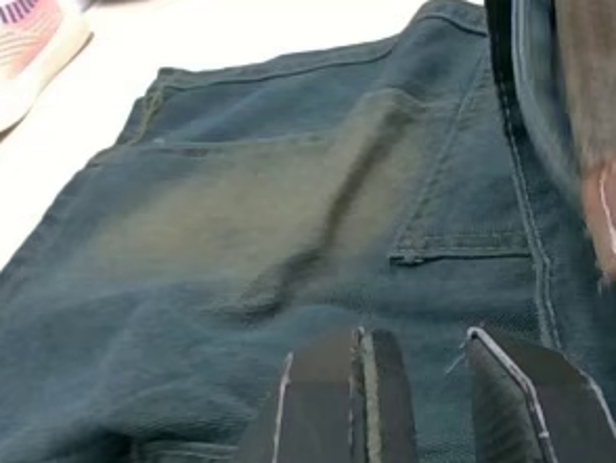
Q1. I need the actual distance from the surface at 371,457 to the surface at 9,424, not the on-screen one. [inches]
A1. about 10.7 in

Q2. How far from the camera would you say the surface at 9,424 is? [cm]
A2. about 30.8 cm

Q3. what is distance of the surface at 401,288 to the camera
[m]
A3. about 0.271 m

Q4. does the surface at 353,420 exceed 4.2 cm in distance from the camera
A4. yes

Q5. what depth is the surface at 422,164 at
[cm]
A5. about 31.5 cm

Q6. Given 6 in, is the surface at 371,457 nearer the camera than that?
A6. yes

